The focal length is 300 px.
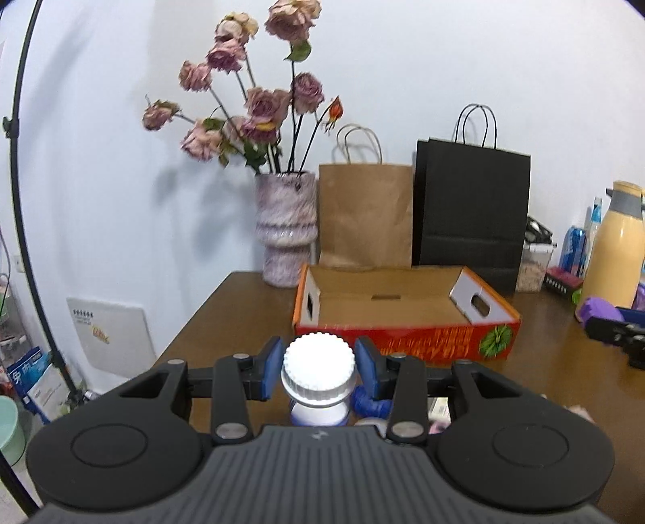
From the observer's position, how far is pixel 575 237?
60.8cm

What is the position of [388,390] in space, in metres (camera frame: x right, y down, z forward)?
(0.023, 0.042, 0.096)

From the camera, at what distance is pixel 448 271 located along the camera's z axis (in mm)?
566

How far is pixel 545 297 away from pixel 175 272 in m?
0.972

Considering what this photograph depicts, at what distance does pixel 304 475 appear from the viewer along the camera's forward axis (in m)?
0.046

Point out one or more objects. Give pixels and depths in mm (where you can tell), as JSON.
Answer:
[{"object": "black paper bag", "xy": [474, 214], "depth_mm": 556}, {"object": "open orange cardboard box", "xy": [403, 319]}, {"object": "brown paper bag", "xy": [365, 214], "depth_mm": 620}, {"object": "white bottle", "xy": [319, 375], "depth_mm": 126}]

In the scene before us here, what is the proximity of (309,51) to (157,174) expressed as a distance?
534 millimetres

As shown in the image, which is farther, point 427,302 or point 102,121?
point 102,121

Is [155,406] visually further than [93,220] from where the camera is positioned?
No

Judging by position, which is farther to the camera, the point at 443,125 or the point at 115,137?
the point at 115,137

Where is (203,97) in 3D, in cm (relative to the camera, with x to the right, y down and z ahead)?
(-28.6, -41.8, 60.6)

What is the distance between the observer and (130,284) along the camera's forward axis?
803mm

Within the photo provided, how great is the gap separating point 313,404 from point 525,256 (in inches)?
26.25

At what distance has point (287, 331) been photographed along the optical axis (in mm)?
474

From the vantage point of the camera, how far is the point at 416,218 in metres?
0.617

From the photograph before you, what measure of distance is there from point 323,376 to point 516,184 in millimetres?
616

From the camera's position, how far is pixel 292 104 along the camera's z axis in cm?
45.2

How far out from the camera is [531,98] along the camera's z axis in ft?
1.761
